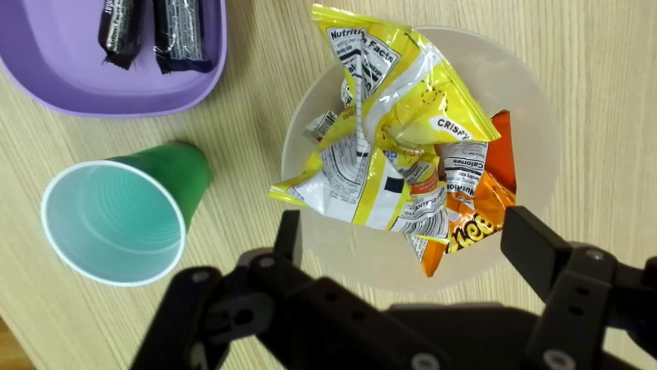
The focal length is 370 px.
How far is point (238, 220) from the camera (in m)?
0.376
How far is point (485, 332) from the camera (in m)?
0.084
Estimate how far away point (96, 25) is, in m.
0.311
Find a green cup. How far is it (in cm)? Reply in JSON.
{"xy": [119, 202], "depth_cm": 30.5}
